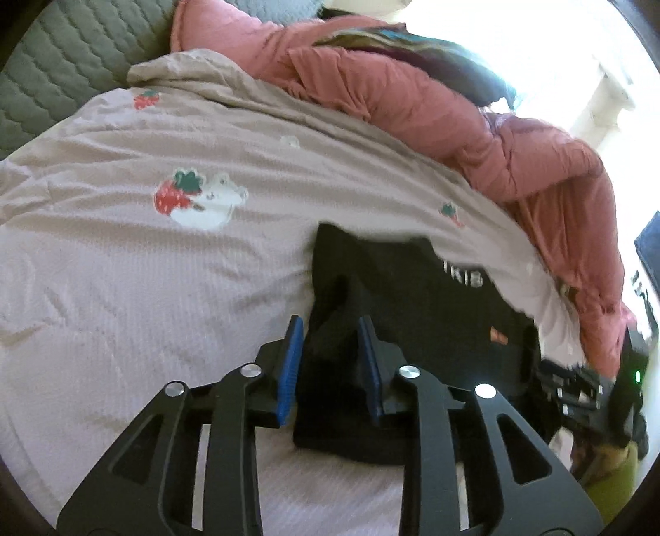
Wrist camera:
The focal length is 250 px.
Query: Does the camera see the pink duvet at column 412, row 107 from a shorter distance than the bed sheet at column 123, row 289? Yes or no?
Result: no
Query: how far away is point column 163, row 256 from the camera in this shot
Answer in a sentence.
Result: The distance from the camera to point column 163, row 256 is 0.174 metres.
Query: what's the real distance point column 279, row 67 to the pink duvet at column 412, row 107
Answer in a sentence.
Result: The segment joining point column 279, row 67 and the pink duvet at column 412, row 107 has a length of 0.274 metres.
